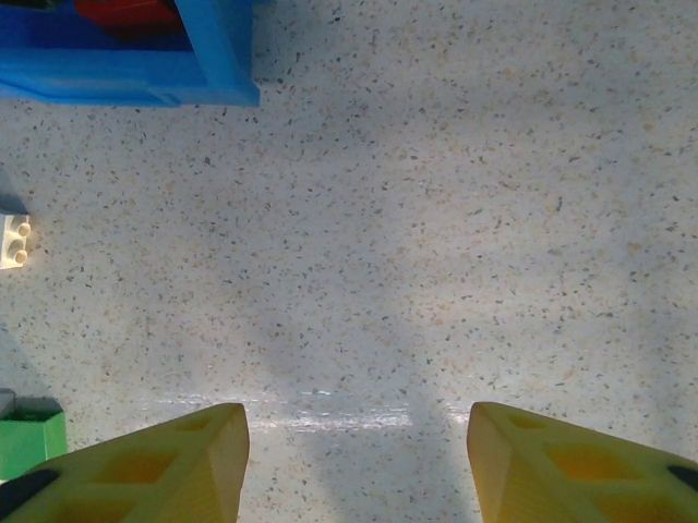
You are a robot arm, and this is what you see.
1. Exercise: find the lateral displacement from the fingertips to the loose legos near [15, 242]. I need it in centimetres. A rough figure will do.
20 left
2. How far away does the loose legos near [15, 242] sit from the point where this was shot in centimetres? A rough figure will do.
24
